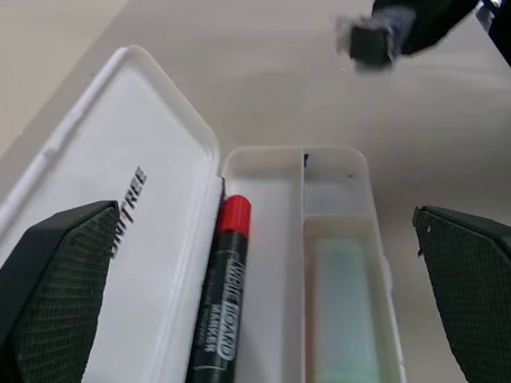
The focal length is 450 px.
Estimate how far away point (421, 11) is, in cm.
20.3
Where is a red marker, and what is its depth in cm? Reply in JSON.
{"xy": [211, 365], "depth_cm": 16.6}
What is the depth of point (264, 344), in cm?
18.9
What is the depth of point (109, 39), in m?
0.45
